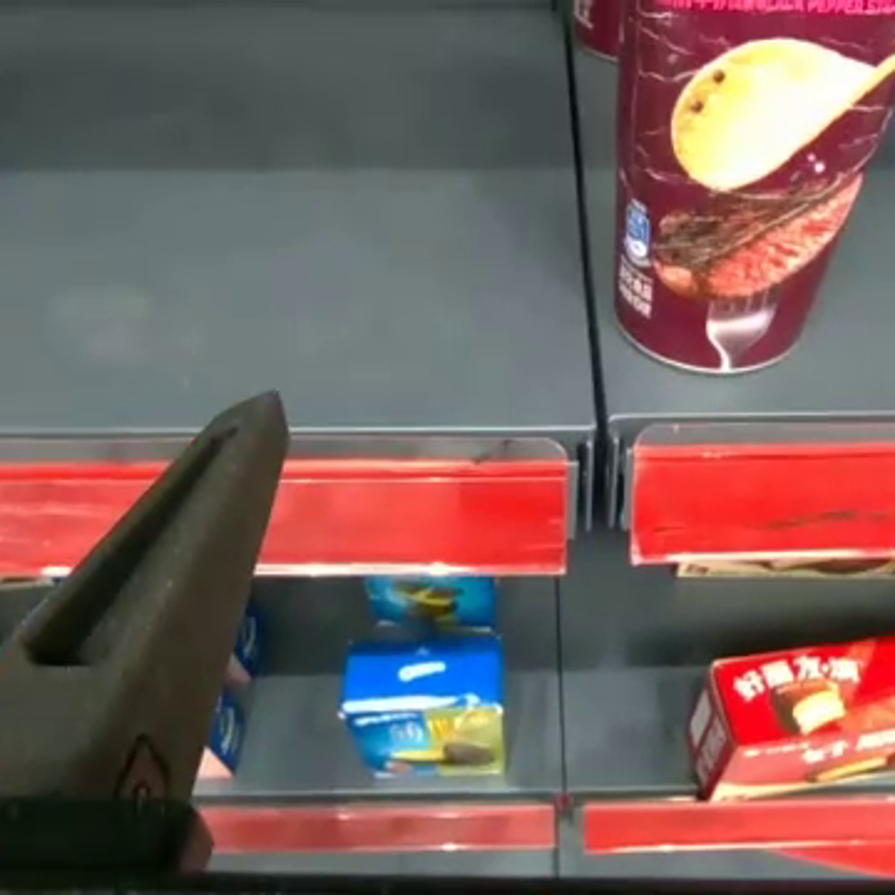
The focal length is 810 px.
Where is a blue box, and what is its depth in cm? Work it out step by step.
Pixel: (426, 687)
Endpoints: (341, 706), (503, 706)
Span in the image = 503 − 341 = 162 px
Real span ≈ 9.0 cm
Distance from the camera = focal length × real span / span in the image = 810 × 9.0 / 162 = 45.0 cm
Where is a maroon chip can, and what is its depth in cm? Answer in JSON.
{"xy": [761, 78], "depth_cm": 18.3}
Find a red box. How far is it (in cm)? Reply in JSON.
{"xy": [816, 717], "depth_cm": 47.0}
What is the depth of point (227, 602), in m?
0.10
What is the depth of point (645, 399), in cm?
24.5
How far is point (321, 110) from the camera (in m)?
0.35
